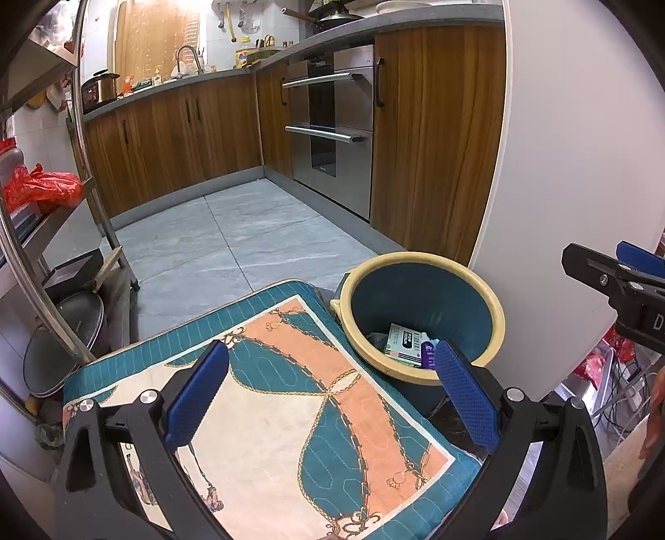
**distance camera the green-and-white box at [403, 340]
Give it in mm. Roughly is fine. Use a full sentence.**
Along the camera's viewing axis, the green-and-white box at [403, 340] is 483 millimeters out.

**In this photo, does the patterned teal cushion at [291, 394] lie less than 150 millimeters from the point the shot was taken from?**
nope

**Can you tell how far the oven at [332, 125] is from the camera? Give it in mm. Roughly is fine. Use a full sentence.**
The z-distance from the camera to the oven at [332, 125] is 813 millimeters.

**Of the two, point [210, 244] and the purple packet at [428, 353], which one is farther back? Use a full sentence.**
Of point [210, 244] and the purple packet at [428, 353], the camera is farther from point [210, 244].

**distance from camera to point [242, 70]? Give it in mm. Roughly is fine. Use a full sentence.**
The distance between the lens and point [242, 70] is 1118 millimeters.

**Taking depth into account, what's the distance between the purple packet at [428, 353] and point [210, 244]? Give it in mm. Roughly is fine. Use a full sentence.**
The vector from the purple packet at [428, 353] to point [210, 244] has a length of 932 millimeters.

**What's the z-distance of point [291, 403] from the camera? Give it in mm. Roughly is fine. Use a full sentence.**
Point [291, 403] has a depth from the camera of 275 millimeters.

